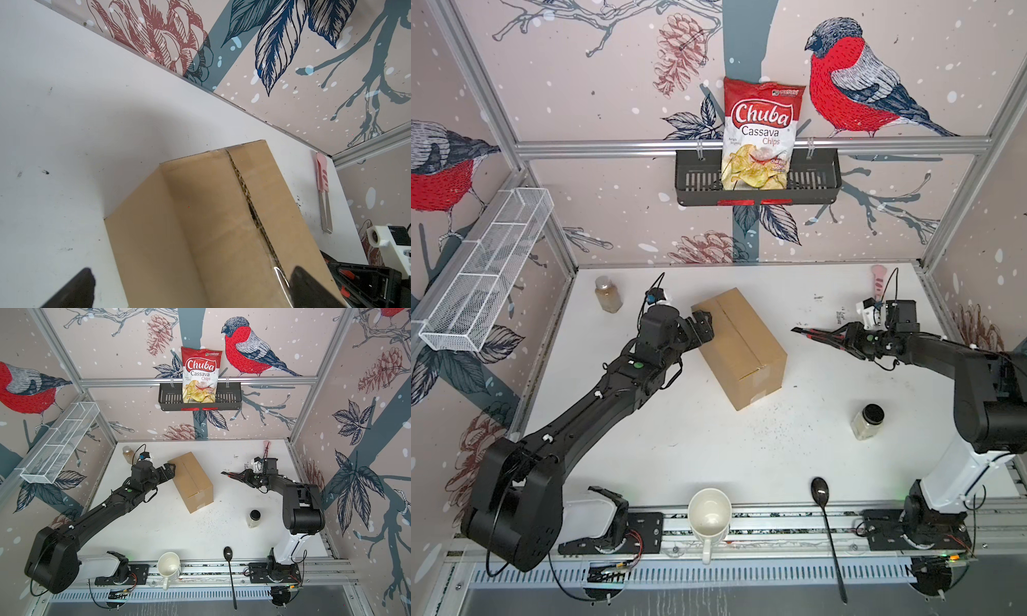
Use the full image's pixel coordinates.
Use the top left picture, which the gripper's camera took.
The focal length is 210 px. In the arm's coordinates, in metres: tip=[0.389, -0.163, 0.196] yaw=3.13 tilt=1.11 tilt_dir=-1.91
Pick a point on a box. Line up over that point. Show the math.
Box: at (194, 233)
Where the gripper would land: (98, 287)
Gap right in the picture ≈ 0.017 m
Gap up in the picture ≈ 0.024 m
Picture right, in the arm's axes = (cos(yaw), sin(yaw)) = (cos(3.13), sin(3.13)) = (-1.000, 0.012)
Picture up, in the arm's axes = (-sin(yaw), cos(yaw)) = (-0.012, -1.000)
Move = gap right * picture right + gap up * picture up = 0.017 * (-1.000, 0.012) + 0.024 * (-0.012, -1.000) = (-0.017, -0.024) m
Goal = tip + move = (0.389, -0.163) + (-0.017, -0.024) = (0.372, -0.187) m
Distance to move = sqrt((-0.017)^2 + (-0.024)^2) = 0.029 m
Lined up before the move (within 0.02 m)? 0.029 >= 0.02, so no
